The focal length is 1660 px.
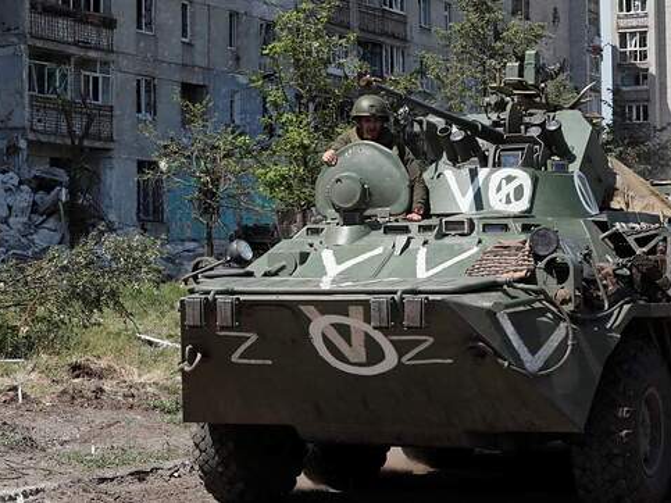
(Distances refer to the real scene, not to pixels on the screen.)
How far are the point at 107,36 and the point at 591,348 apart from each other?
26.2 meters

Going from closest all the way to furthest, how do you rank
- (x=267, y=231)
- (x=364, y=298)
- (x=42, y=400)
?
1. (x=364, y=298)
2. (x=42, y=400)
3. (x=267, y=231)

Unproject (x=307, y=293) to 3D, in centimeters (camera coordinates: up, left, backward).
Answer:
(-22, 14, -854)

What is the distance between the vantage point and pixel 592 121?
11467 mm

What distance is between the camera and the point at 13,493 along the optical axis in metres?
9.22

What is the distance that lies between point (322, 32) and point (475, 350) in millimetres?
13179

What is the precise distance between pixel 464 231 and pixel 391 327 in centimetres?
120

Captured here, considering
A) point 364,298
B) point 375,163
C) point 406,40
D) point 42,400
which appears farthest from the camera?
point 406,40

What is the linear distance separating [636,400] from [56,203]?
23765mm

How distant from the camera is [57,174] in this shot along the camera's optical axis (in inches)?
1270

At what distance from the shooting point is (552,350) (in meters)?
8.38

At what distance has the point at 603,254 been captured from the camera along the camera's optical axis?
9.39 m

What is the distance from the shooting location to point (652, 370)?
9.12m

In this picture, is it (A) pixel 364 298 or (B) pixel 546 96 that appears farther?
(B) pixel 546 96

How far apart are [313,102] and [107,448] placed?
10.3 metres

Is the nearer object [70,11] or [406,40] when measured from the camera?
[70,11]

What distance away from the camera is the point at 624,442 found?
867 cm

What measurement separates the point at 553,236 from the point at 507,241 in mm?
435

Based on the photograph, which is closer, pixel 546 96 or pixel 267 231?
pixel 546 96

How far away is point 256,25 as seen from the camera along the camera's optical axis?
37.7m

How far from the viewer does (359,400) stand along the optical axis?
8694mm

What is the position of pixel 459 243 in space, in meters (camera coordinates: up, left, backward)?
(0.04, -0.68, -9.17)

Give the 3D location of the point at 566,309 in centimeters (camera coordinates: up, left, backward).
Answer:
(-30, -118, -849)
